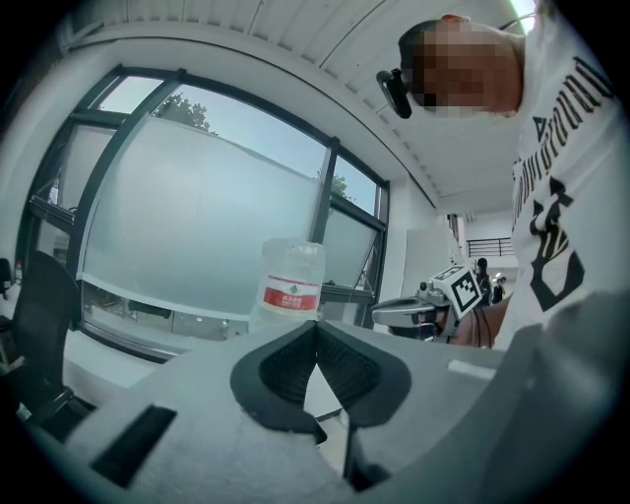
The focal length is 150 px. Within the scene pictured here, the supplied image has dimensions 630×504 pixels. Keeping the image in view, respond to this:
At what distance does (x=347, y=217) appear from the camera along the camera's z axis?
4.776 feet

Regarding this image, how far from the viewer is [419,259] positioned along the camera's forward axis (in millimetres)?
1269

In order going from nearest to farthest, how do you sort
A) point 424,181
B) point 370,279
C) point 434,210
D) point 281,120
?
point 281,120 → point 370,279 → point 424,181 → point 434,210

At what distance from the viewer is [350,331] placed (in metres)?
0.09

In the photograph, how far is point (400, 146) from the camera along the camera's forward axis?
1.41 m

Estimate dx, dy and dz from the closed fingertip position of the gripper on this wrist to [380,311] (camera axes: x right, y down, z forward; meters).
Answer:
(0.102, 0.051, 0.115)

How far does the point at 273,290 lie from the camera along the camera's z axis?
50.5 cm

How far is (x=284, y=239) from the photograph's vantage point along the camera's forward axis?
550mm

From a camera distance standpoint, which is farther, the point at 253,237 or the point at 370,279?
the point at 370,279

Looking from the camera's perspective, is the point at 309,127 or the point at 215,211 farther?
the point at 309,127

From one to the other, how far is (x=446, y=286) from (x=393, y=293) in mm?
1407

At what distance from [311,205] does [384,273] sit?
107.7 centimetres

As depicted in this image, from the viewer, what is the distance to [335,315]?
153.7 centimetres

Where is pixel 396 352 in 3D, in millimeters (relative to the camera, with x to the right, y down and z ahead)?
(37, 47, 54)

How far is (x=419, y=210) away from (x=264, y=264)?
83.20 inches

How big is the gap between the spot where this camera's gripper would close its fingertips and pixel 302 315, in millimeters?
446

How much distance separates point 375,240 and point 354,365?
179.2cm

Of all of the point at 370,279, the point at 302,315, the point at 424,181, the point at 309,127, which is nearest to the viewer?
the point at 302,315

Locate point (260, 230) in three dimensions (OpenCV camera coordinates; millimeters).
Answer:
(-387, -132, 1023)

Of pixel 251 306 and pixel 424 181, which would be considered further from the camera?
pixel 424 181

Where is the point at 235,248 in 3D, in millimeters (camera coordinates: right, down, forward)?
(-530, -4, 934)

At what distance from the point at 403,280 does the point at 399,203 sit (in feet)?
3.03

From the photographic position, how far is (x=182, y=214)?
0.76 m

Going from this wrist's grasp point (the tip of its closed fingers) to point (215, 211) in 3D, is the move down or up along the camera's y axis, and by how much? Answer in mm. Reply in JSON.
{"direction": "up", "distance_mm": 306}

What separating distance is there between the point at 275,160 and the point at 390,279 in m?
1.58

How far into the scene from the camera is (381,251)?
1.61 metres

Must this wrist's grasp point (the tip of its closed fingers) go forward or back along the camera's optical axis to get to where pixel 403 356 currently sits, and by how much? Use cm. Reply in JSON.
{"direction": "back", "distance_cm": 6.0}
